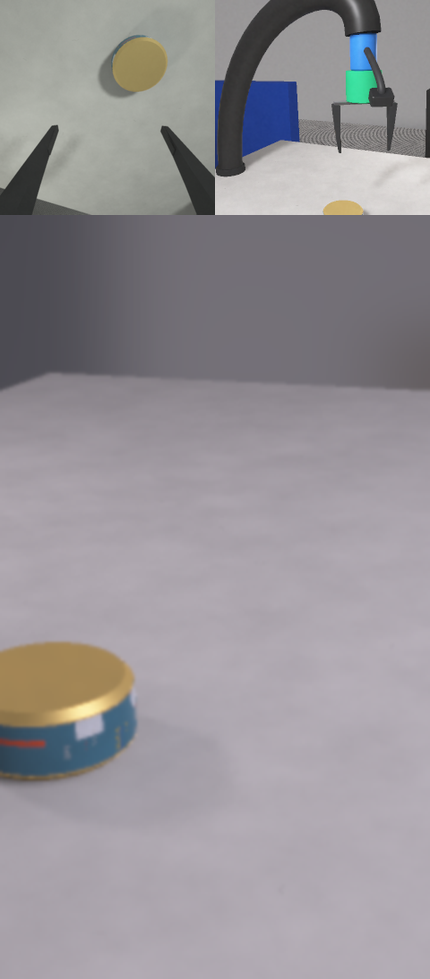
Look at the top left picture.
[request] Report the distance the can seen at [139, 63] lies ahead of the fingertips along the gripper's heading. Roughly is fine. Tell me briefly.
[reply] Around 0.12 m to go.
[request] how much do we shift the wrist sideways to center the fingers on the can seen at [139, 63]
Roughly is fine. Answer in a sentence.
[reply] I'd say 0.05 m right.
